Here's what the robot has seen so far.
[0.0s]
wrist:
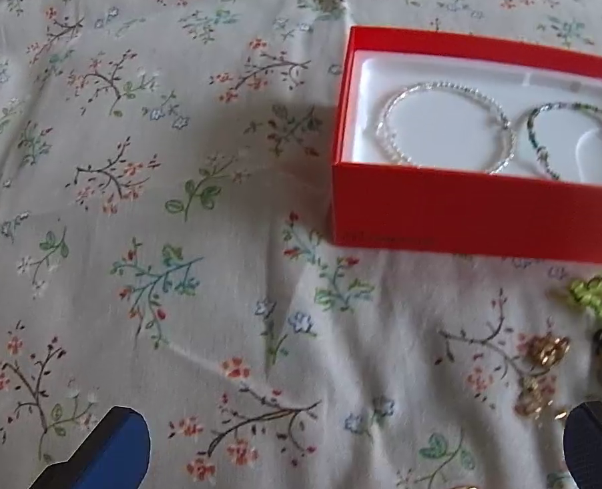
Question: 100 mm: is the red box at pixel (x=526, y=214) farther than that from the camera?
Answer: Yes.

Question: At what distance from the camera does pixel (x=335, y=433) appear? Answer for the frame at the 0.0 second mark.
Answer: Approximately 182 mm.

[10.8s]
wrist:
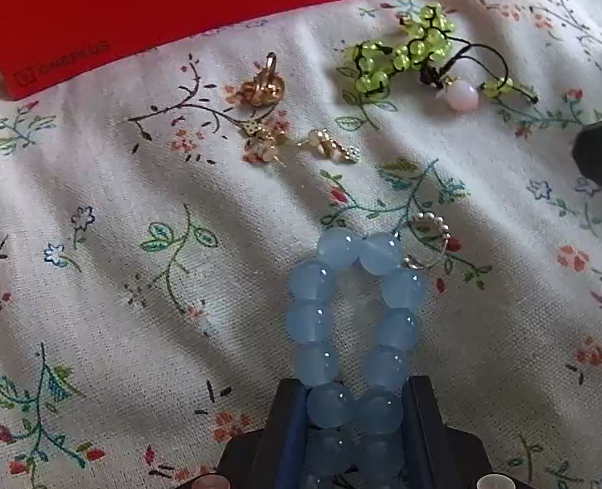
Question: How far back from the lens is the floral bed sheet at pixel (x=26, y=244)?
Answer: 139 mm, roughly.

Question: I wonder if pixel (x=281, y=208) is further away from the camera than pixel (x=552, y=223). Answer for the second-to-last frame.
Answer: Yes.

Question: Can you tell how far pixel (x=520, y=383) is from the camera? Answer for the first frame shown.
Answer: Around 186 mm.

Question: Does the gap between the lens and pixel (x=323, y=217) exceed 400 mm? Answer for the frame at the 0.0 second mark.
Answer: No.

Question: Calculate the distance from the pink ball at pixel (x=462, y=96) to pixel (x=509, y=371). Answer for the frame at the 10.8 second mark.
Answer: approx 100 mm

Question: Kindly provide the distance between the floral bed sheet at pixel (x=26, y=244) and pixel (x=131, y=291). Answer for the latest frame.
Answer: 42 mm

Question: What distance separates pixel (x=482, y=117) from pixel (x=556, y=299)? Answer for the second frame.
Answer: Straight line: 73 mm.

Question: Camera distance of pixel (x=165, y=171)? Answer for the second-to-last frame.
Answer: 255 mm from the camera.

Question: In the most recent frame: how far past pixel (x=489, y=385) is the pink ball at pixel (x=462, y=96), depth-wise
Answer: 49 mm.

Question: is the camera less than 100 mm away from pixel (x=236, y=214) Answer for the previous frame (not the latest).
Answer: No.

